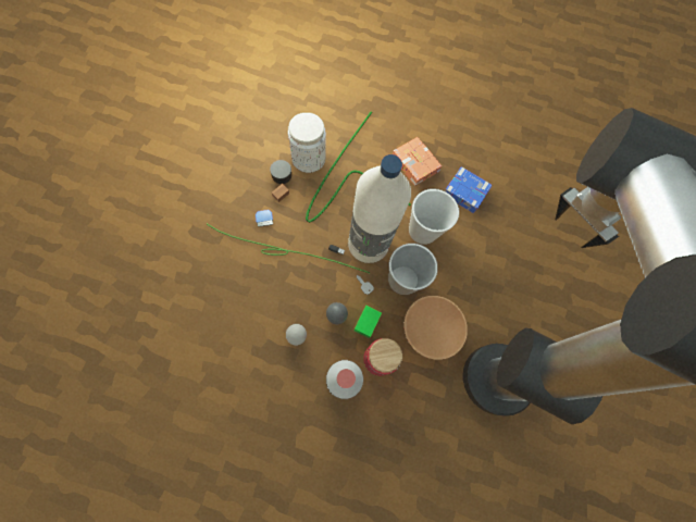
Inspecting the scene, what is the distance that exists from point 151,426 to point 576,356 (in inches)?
27.44

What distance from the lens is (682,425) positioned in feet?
2.502

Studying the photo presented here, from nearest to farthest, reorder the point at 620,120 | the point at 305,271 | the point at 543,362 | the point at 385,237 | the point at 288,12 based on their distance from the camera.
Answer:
the point at 620,120
the point at 543,362
the point at 385,237
the point at 305,271
the point at 288,12

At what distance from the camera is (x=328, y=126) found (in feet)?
3.076

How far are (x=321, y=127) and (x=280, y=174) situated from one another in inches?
5.48

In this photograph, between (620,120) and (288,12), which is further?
(288,12)

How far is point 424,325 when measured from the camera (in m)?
0.793

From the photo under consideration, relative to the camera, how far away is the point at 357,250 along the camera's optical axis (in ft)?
2.598

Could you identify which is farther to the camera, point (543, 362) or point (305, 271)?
point (305, 271)

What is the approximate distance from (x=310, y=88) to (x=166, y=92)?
0.343m

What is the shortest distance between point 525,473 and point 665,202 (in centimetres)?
54.9

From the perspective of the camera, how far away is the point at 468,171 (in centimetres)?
88.7

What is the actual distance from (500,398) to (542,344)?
202 mm

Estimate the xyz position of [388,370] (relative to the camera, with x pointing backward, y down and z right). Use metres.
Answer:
(-0.673, 0.187, 0.070)

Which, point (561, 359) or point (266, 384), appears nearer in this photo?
point (561, 359)

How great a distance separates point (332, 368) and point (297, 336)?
0.106m

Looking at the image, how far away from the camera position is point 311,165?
86.4 cm

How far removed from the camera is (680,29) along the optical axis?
1.106 meters

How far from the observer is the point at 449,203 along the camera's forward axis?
79.1 cm

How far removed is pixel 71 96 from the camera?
36.41 inches

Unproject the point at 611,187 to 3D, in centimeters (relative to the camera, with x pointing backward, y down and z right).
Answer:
(-47.8, -8.9, 32.0)

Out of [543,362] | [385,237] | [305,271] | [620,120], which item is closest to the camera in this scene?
[620,120]

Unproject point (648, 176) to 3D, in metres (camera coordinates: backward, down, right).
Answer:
(-0.433, -0.093, 0.331)
